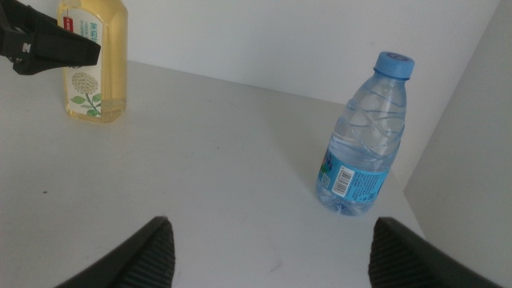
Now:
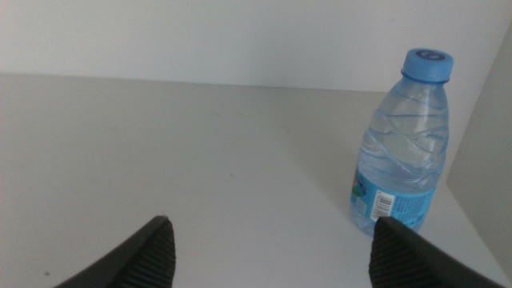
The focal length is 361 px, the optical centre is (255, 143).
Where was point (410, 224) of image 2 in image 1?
[363, 199]
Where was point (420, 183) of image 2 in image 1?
[376, 163]
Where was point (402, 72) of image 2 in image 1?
[374, 68]
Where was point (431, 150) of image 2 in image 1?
[389, 135]
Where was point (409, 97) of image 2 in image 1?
[376, 90]
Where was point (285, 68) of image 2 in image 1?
[273, 69]
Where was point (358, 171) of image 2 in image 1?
[328, 151]
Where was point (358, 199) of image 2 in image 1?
[324, 175]
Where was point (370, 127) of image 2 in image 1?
[342, 116]
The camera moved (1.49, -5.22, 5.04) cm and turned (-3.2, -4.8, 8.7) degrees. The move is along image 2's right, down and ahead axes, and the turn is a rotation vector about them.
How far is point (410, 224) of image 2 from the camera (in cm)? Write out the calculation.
In image 1: (363, 199)
Lens distortion: small
With the camera's turn undone = (363, 199) rotated by (3.2, 4.8, -8.7) degrees = (402, 160)
Shift in y = 160 − 224 = -64 px
Pixels from centre = 160 − 143 = 17 px
Depth = (focal length × move down − pixels from centre × move ahead) ÷ shift = (361 × (-5.22) − 17 × 5.04) ÷ (-64) = (-1884.42 − 85.68) ÷ (-64) = -1970.1 ÷ (-64) = 30.8 cm
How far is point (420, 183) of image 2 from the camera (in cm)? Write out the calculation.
In image 1: (376, 163)
Lens distortion: small
With the camera's turn undone = (376, 163) rotated by (3.2, 4.8, -8.7) degrees = (411, 122)
Shift in y = 122 − 183 = -61 px
Pixels from centre = 122 − 143 = -21 px
Depth = (focal length × move down − pixels from centre × move ahead) ÷ shift = (361 × (-5.22) − (-21) × 5.04) ÷ (-61) = (-1884.42 − (-105.84)) ÷ (-61) = -1778.58 ÷ (-61) = 29.2 cm
